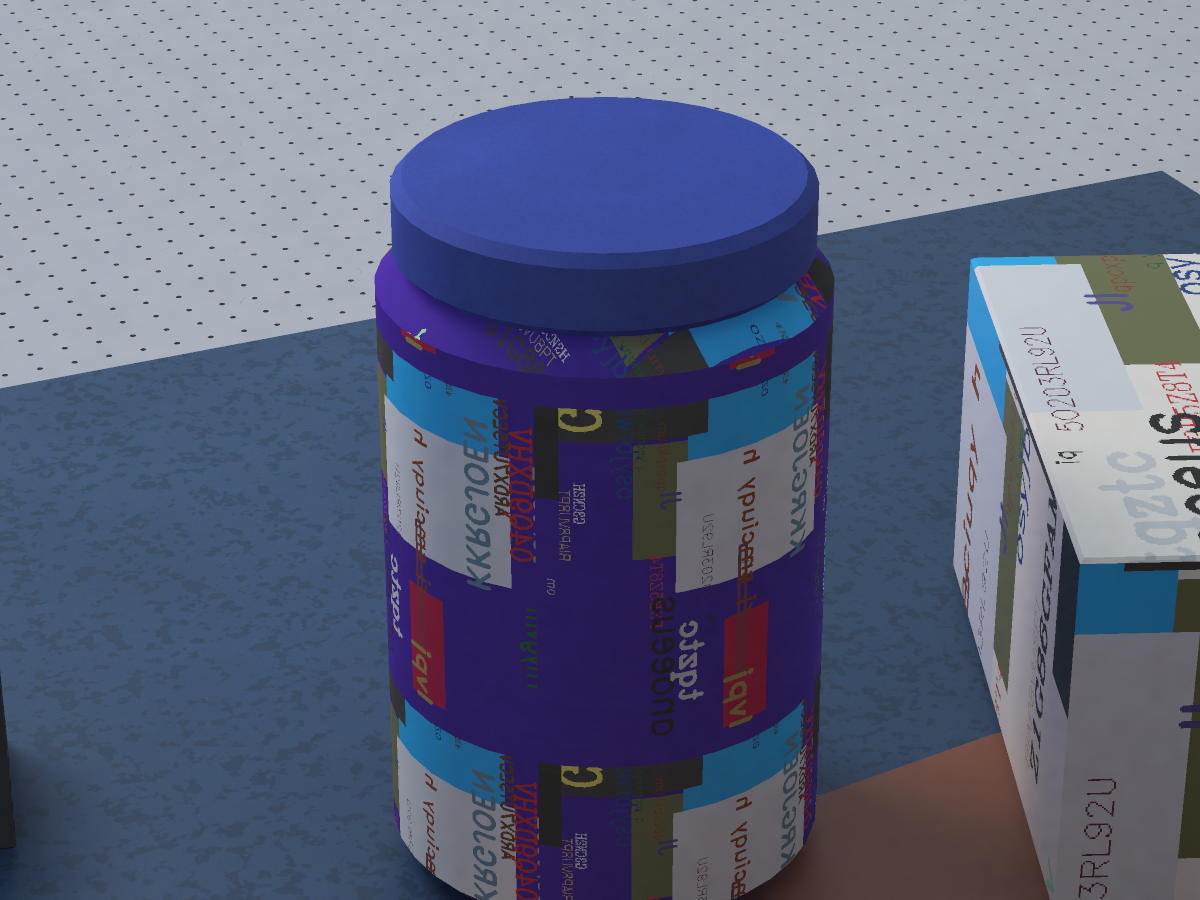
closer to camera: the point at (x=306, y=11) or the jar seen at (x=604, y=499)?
The jar seen at (x=604, y=499).
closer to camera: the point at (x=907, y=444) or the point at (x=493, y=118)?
The point at (x=493, y=118).
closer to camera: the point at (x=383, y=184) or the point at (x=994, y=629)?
The point at (x=994, y=629).
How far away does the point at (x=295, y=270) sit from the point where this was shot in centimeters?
280 centimetres.
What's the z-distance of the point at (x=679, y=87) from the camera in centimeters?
320 centimetres.
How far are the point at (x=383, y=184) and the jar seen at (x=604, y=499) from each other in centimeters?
246 centimetres.
